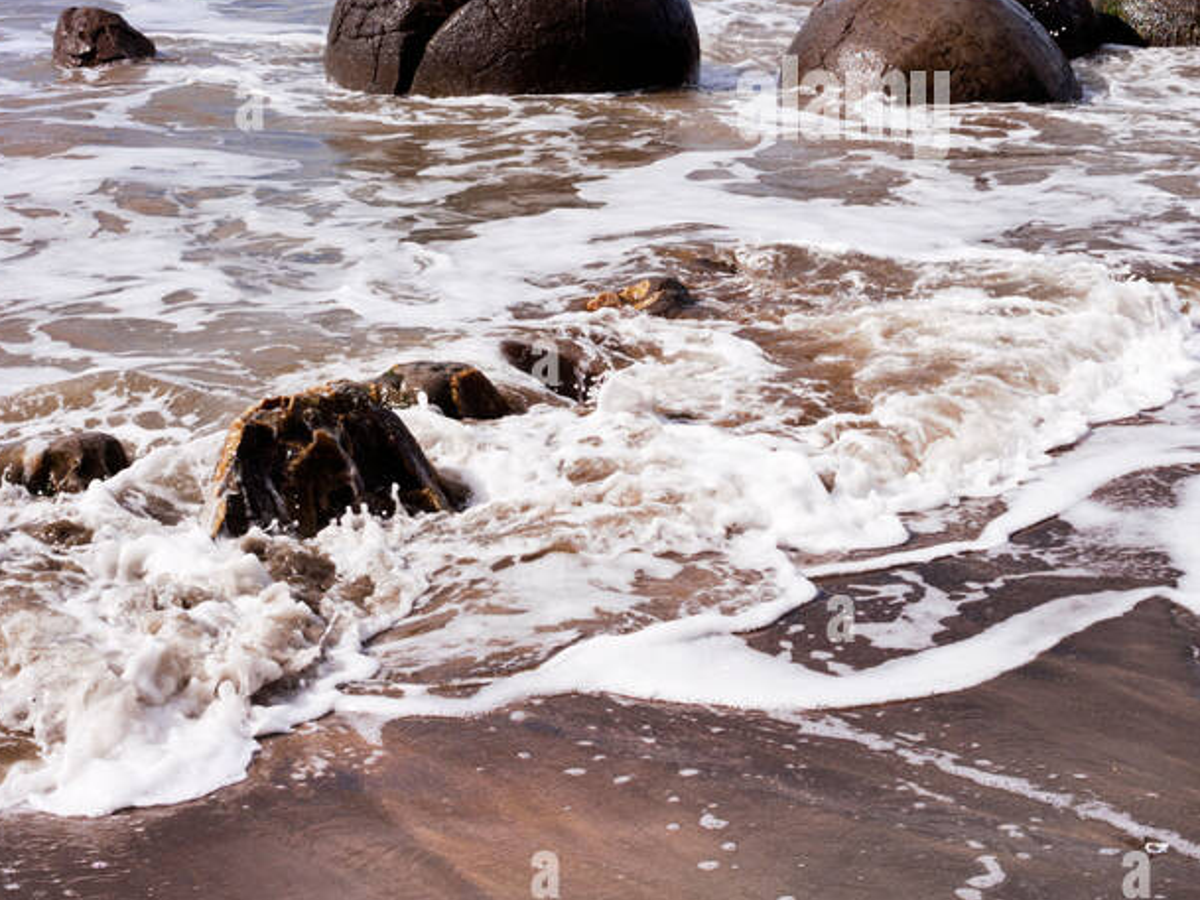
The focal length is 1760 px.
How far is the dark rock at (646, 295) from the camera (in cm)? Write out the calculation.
Edges: (581, 301), (689, 310)
Physical size: about 33.1 cm
Size in the image = sqrt((689 - 581)^2 + (310 - 301)^2) = 108 px
Distance = focal length * physical size / size in the image = 1760 * 33.1 / 108 = 539.4 cm
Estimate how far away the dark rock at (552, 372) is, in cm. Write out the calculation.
Edges: (503, 340), (588, 396)
Physical size: about 27.8 cm
Size in the image = sqrt((588 - 503)^2 + (396 - 340)^2) = 102 px
Distance = focal length * physical size / size in the image = 1760 * 27.8 / 102 = 479.7 cm
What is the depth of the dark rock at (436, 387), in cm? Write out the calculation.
Edges: (374, 380), (517, 411)
Physical size: about 36.6 cm
Size in the image = sqrt((517 - 374)^2 + (411 - 380)^2) = 146 px
Distance = focal length * physical size / size in the image = 1760 * 36.6 / 146 = 441.2 cm
